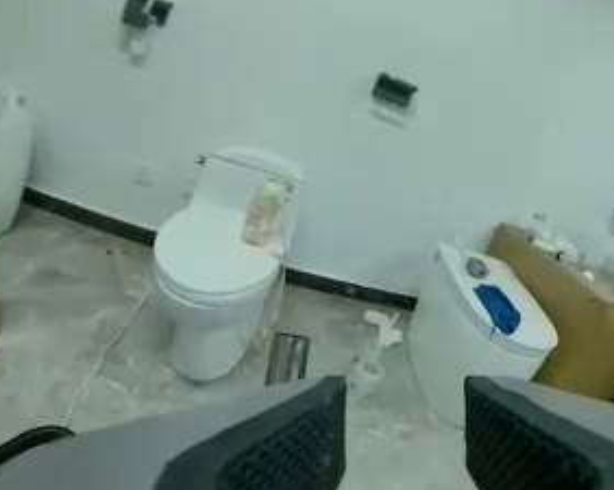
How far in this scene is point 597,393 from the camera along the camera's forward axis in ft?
3.170

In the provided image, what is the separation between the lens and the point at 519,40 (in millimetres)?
1125

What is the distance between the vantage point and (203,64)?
1.309 meters

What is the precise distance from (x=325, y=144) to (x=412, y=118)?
1.341ft

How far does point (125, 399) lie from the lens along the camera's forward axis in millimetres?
908

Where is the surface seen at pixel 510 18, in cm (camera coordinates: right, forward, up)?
(86.5, 108.9, 104.7)

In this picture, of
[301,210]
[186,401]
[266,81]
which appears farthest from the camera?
[301,210]

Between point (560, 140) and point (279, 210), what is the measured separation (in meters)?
1.462

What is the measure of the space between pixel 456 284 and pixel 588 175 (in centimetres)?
117.8

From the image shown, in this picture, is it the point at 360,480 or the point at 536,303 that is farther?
the point at 536,303

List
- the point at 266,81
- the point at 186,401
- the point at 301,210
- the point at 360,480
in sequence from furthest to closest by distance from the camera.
1. the point at 301,210
2. the point at 266,81
3. the point at 186,401
4. the point at 360,480

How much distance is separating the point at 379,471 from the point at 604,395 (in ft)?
3.415

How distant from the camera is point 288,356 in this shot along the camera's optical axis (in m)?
0.239

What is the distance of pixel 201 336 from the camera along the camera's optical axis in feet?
3.209

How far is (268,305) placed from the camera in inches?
43.62

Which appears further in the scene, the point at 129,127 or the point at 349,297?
the point at 349,297

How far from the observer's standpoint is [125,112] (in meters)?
1.404

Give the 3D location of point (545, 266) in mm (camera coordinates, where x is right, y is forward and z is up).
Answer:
(972, 1123, -110)

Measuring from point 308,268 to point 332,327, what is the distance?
34.3 centimetres

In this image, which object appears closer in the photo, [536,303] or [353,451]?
[353,451]

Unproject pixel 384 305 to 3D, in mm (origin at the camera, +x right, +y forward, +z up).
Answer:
(403, 1725, -333)

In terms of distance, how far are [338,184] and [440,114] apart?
571mm

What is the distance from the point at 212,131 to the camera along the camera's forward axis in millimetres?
1426
